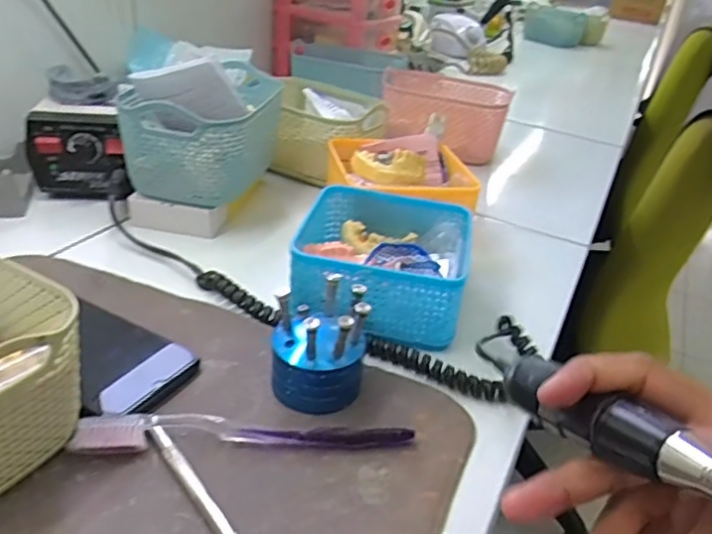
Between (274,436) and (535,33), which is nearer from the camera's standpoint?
(274,436)

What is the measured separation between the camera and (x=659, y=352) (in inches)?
47.97

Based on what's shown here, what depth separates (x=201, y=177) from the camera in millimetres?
538

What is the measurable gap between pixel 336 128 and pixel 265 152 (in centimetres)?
8.4

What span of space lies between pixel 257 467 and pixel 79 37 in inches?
22.32

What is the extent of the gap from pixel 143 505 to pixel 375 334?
192mm

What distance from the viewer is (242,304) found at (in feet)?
1.530

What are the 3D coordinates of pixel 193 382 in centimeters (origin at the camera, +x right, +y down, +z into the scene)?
(-10.5, 7.5, 40.0)

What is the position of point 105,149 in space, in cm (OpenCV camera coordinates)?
(-23.5, -11.0, 58.3)

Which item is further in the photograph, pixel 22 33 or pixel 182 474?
pixel 22 33

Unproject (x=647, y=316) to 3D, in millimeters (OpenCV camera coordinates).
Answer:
(565, 95, 1163)

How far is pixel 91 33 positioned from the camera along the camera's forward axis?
2.315ft

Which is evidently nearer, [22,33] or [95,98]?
[95,98]

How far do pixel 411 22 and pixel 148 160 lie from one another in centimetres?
92.8

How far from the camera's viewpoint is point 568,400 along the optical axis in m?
0.238

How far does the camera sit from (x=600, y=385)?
0.785 feet

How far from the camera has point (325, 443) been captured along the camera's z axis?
1.167 ft

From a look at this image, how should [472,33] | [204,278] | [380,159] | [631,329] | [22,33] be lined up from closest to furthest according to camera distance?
1. [204,278]
2. [380,159]
3. [22,33]
4. [631,329]
5. [472,33]

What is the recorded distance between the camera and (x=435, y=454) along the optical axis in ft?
1.183

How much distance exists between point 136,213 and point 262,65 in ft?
1.750

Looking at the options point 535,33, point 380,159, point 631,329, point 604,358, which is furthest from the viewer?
point 535,33

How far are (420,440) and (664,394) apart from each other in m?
0.167

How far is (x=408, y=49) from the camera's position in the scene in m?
1.255
